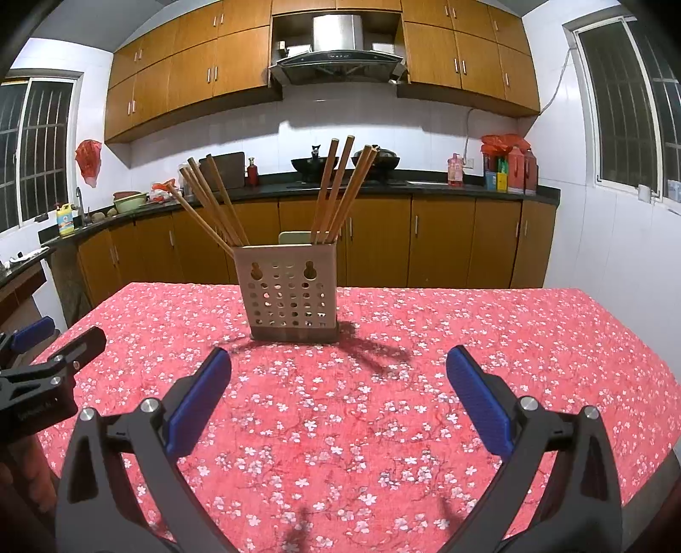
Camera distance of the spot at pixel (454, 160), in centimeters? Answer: approx. 172.8 centimeters
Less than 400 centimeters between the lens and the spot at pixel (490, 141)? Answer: yep
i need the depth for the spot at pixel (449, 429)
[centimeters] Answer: approx. 21.2 centimeters
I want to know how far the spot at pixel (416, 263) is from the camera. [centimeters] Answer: approx. 155.6 centimeters
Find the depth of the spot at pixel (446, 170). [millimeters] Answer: approx. 1841 millimeters
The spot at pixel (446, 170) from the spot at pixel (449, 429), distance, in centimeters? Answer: approx. 205.3 centimeters
